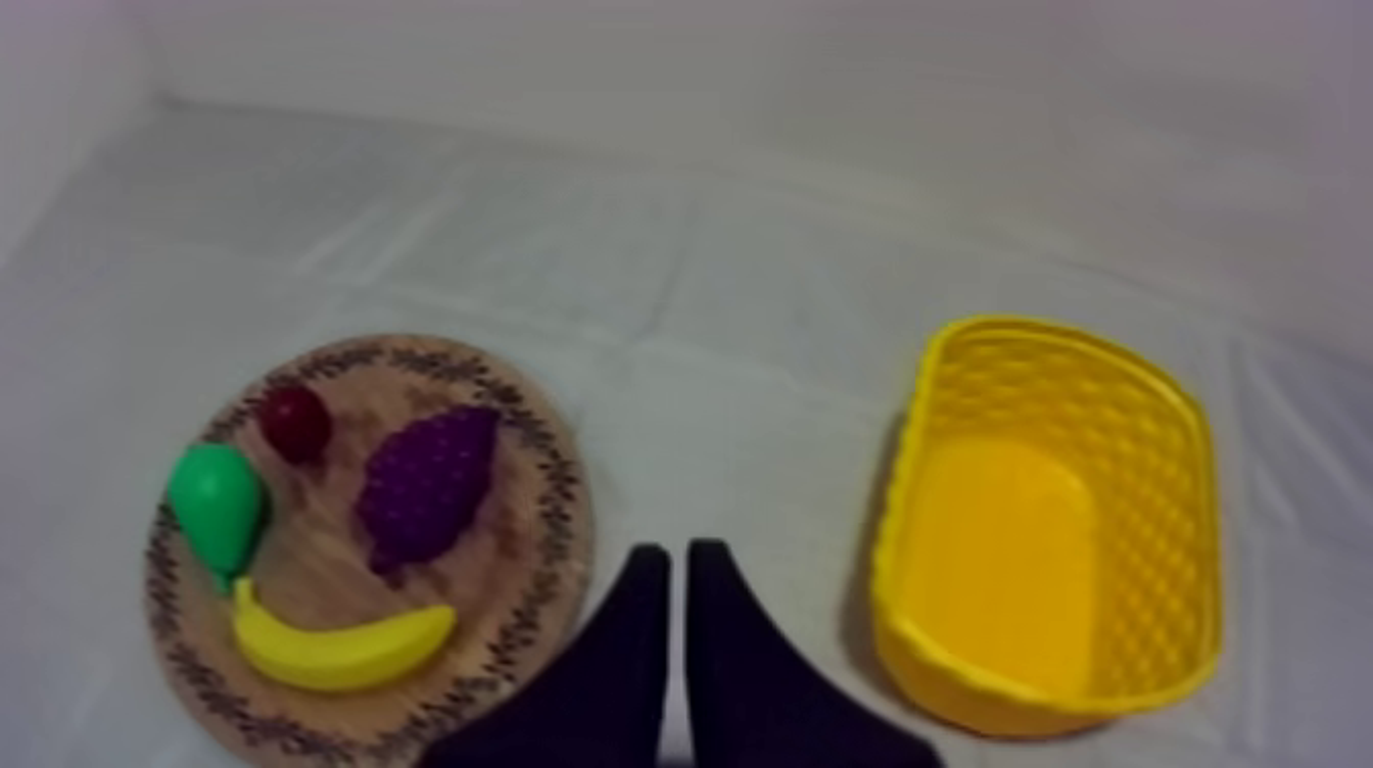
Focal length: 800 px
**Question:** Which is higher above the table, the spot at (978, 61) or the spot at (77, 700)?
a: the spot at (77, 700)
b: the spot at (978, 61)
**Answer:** b: the spot at (978, 61)

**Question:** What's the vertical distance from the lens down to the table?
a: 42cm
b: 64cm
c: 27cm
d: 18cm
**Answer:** a: 42cm

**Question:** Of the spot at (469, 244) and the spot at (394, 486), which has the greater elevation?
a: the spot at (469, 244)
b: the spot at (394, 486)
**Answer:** b: the spot at (394, 486)

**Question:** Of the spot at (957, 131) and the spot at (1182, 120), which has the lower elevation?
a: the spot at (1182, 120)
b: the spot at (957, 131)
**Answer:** b: the spot at (957, 131)

